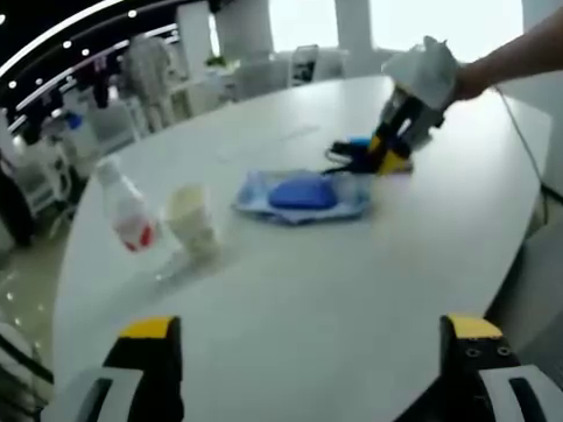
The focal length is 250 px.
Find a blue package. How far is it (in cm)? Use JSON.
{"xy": [305, 191], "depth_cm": 39.4}
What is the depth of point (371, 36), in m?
2.28
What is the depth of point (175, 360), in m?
0.07
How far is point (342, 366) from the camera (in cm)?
19.7
